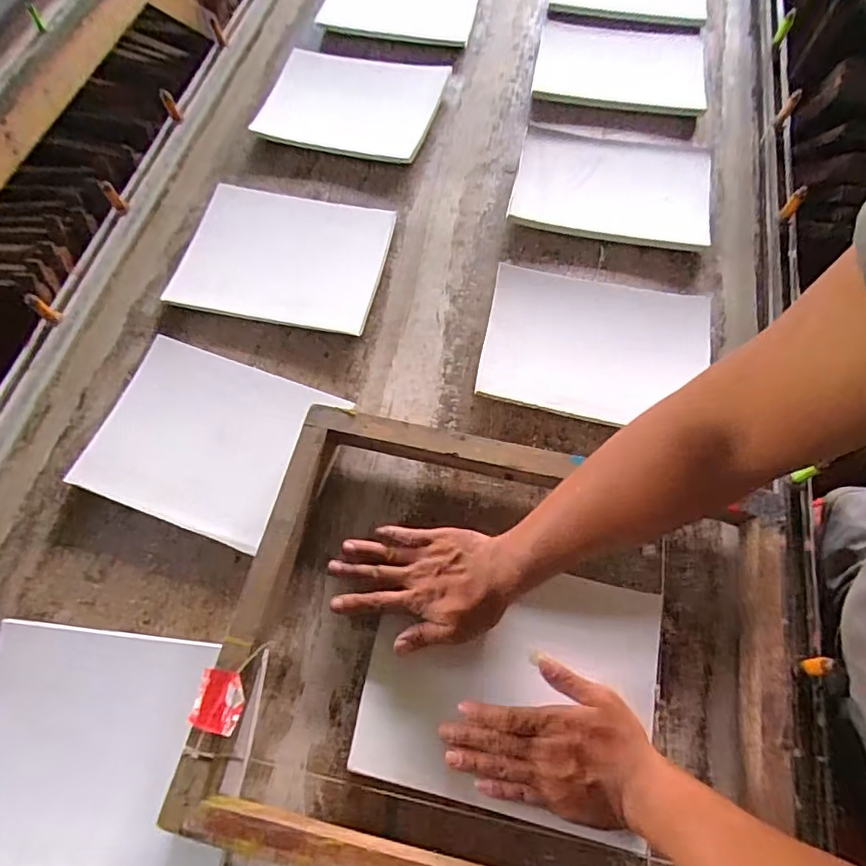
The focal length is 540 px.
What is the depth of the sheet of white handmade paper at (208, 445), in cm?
63.6
